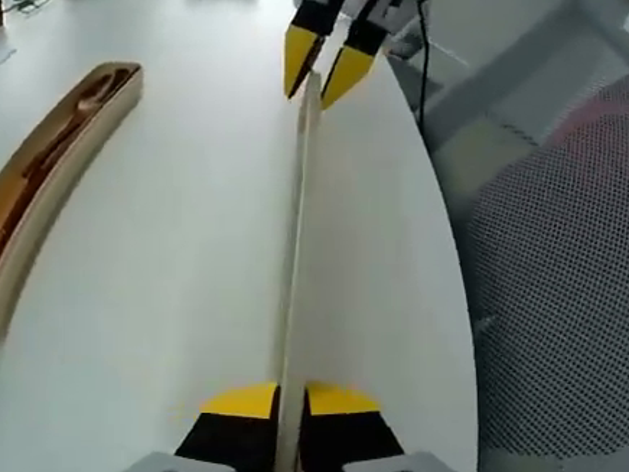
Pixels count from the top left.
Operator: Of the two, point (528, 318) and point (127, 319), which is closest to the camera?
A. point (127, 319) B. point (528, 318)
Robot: A
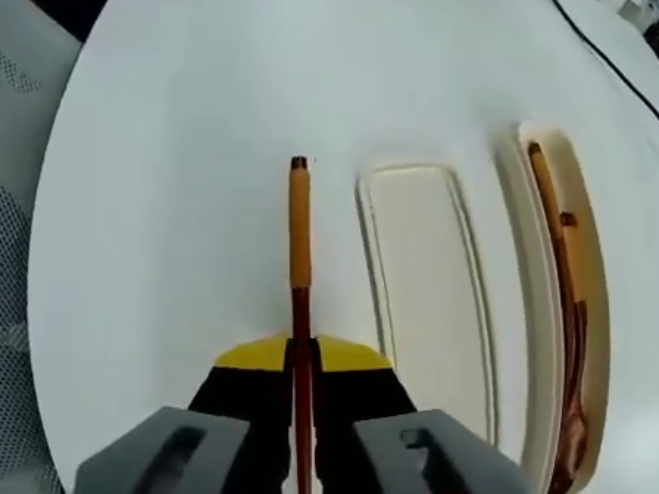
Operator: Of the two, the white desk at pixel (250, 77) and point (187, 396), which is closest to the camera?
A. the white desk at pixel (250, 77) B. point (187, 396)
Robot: B
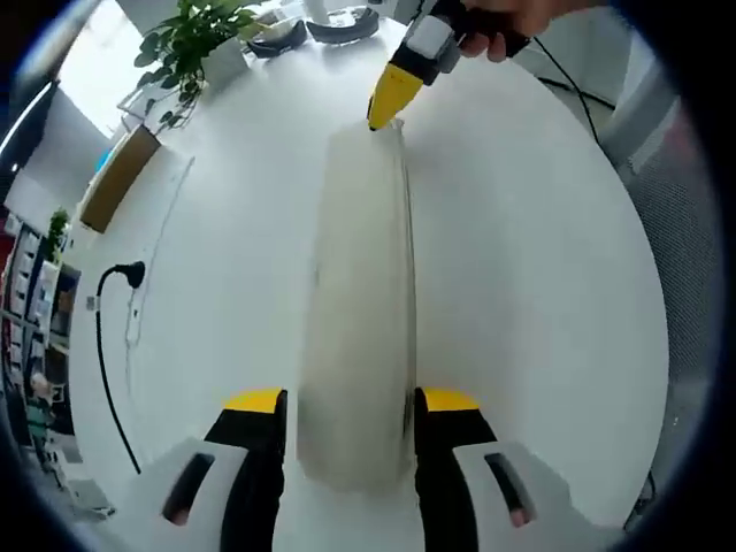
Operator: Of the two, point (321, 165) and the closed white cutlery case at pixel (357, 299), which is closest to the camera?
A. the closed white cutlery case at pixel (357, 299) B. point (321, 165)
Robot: A
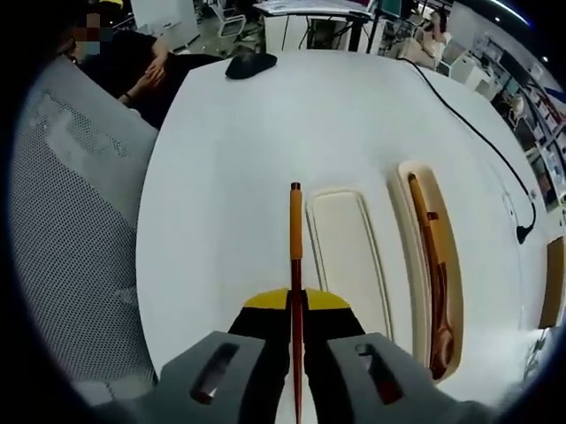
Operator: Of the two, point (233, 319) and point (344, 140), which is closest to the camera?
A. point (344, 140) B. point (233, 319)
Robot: B
